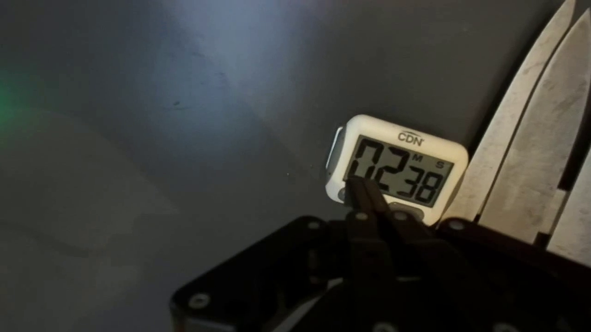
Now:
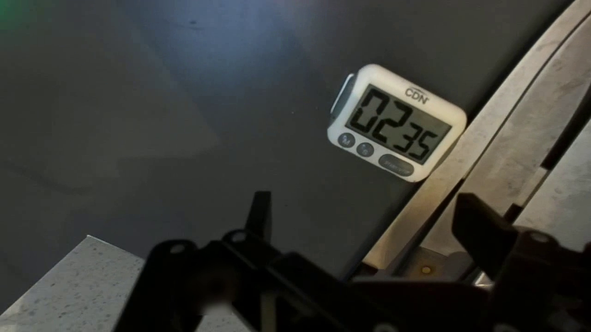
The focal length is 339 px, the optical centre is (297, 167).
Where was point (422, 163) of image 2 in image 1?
[431, 206]
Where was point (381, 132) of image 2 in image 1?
[381, 180]
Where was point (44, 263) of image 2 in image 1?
out of view
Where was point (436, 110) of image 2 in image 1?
[433, 150]
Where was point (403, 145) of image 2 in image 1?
[407, 190]
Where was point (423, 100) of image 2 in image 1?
[418, 142]
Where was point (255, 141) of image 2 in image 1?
[255, 208]
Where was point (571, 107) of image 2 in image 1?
[574, 124]
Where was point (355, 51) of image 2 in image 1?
[340, 104]
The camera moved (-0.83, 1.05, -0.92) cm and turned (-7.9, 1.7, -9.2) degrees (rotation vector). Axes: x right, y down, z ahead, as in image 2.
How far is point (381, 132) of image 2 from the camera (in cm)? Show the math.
Same point in image 1: (381, 180)
Lens distortion: small
Corrected for the turn = (381, 180) rotated by (7.9, -1.7, 9.2) degrees = (371, 146)
Parallax in y = 146 - 132 = 14 px
Pixels from centre = 146 - 167 = -21 px
Depth = (focal length * move down - pixels from centre * move ahead) / parallax = (339 * 1.05 - (-21) * (-0.92)) / 14 = (355.95 - 19.32) / 14 = 336.63 / 14 = 24.0 cm
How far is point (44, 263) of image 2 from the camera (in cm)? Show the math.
Same point in image 1: out of view, so can't triangulate
Depth: about 39.5 cm
